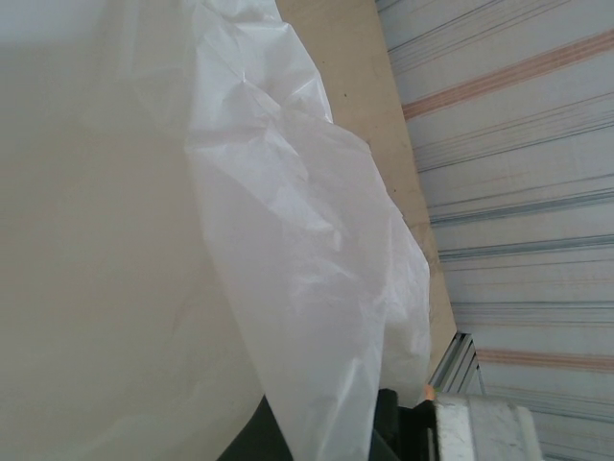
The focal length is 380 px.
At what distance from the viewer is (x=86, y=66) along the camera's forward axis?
242mm

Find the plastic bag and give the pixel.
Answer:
(288, 240)

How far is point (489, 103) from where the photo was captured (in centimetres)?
63.8

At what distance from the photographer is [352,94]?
53.3 cm

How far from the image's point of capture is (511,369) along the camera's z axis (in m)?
0.754

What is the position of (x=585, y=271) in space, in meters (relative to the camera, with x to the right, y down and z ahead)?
(0.482, 0.074, 0.631)

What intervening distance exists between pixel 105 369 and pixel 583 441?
88.6cm

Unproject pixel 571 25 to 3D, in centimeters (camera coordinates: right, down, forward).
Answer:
(39.8, -30.0, 54.9)

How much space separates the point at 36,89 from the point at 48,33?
0.127ft

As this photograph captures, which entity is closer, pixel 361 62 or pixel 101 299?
pixel 101 299

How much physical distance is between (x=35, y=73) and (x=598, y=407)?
3.097ft

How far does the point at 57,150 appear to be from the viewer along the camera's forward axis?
228mm

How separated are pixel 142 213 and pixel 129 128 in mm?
60

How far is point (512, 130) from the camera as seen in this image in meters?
0.631

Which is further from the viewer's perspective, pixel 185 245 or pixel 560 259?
pixel 560 259

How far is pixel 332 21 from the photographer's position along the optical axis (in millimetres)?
518

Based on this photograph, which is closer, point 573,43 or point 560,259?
point 573,43

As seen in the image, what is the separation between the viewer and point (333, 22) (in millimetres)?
519
